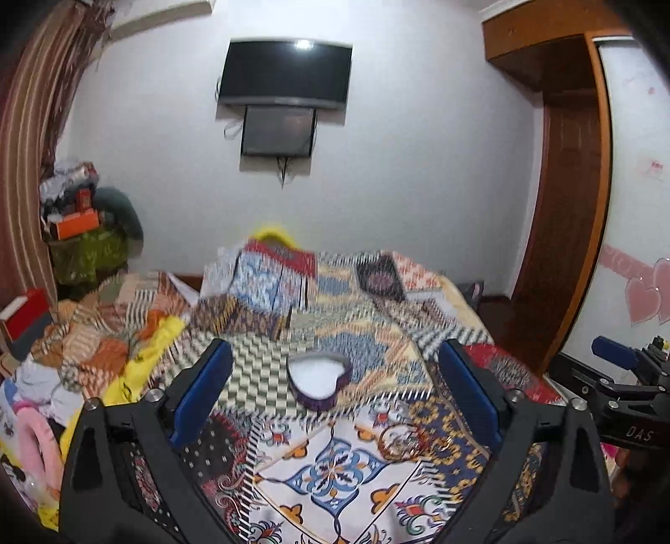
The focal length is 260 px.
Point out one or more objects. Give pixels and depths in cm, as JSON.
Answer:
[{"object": "heart-shaped purple box", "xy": [320, 379], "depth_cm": 35.7}, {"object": "patterned bedspread", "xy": [335, 468], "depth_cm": 21.0}]

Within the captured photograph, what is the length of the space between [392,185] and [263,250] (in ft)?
3.476

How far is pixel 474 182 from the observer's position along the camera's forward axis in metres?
1.612

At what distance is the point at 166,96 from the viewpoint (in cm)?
106.0

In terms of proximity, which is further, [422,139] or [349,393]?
[422,139]

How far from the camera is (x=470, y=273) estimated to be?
1907 mm

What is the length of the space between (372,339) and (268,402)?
0.742 feet

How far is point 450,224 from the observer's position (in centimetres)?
170.8

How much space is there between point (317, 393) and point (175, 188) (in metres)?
1.517

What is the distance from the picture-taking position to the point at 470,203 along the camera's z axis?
166.9cm

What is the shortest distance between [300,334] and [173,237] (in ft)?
4.440

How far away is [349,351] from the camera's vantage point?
438mm

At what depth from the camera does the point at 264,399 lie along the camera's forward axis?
13.06 inches

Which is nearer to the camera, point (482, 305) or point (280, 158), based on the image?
point (280, 158)

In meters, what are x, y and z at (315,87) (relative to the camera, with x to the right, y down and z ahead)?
(-0.117, -1.022, 1.182)

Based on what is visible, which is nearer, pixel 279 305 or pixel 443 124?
pixel 279 305

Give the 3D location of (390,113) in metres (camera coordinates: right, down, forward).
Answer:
(0.338, -0.968, 1.359)

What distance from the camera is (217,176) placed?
4.386 feet
